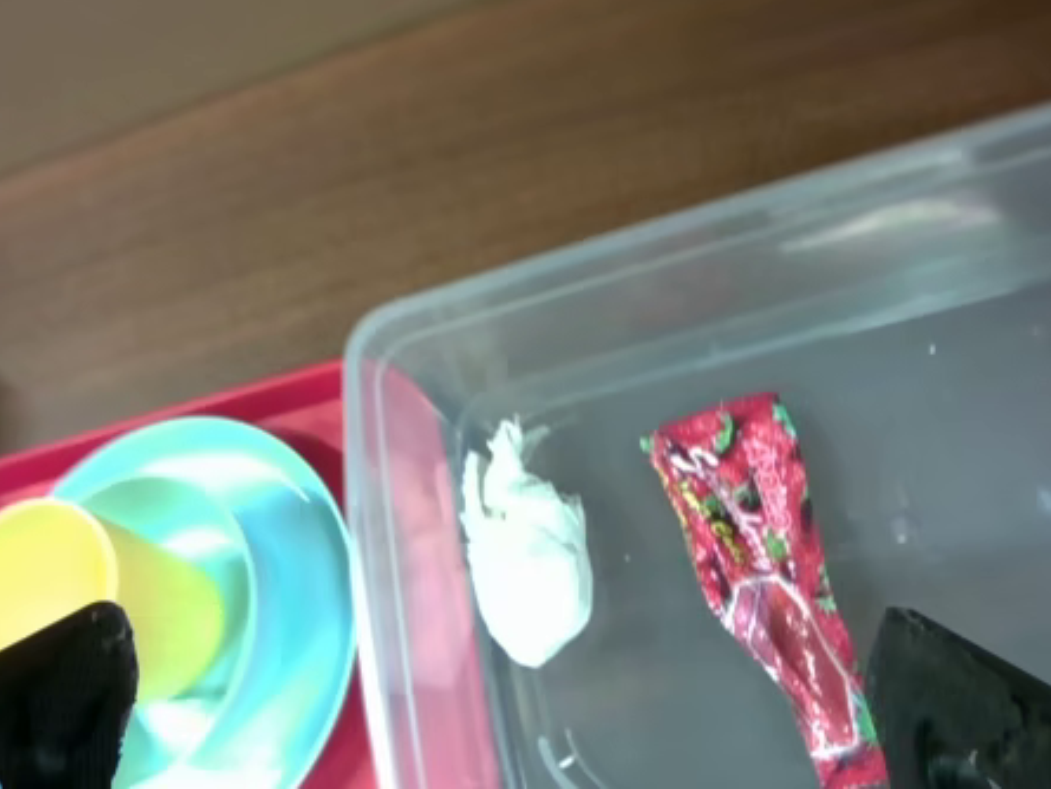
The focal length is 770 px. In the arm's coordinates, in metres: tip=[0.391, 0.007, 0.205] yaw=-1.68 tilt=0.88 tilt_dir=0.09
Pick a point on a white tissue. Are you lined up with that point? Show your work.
White tissue: at (527, 558)
Going straight down, the gripper lands at: (636, 689)
Offset right in the image: about -0.034 m
Offset up in the image: about 0.044 m
Image right, in the arm's axes = (cos(yaw), sin(yaw)) = (cos(-1.68), sin(-1.68)) = (-0.109, -0.994)
Image up, in the arm's axes = (-sin(yaw), cos(yaw)) = (0.994, -0.109)
Move = offset right * image right + offset up * image up = -0.034 * (-0.109, -0.994) + 0.044 * (0.994, -0.109) = (0.047, 0.029) m
Target = tip + move = (0.391, 0.007) + (0.047, 0.029) = (0.438, 0.036) m
Length of the move = sqrt(0.047^2 + 0.029^2) = 0.055 m
Lined up (within 0.02 m)? 0.055 >= 0.02, so no
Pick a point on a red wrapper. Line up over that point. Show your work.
Red wrapper: at (773, 577)
Going straight down, the gripper lands at: (636, 689)
Offset right in the image: about 0.051 m
Offset up in the image: about 0.037 m
Image right, in the arm's axes = (cos(yaw), sin(yaw)) = (cos(-1.68), sin(-1.68)) = (-0.109, -0.994)
Image up, in the arm's axes = (-sin(yaw), cos(yaw)) = (0.994, -0.109)
Move = offset right * image right + offset up * image up = 0.051 * (-0.109, -0.994) + 0.037 * (0.994, -0.109) = (0.031, -0.055) m
Target = tip + move = (0.391, 0.007) + (0.031, -0.055) = (0.422, -0.048) m
Length of the move = sqrt(0.031^2 + (-0.055)^2) = 0.063 m
Lined up to begin with (within 0.02 m)? 0.063 >= 0.02, so no
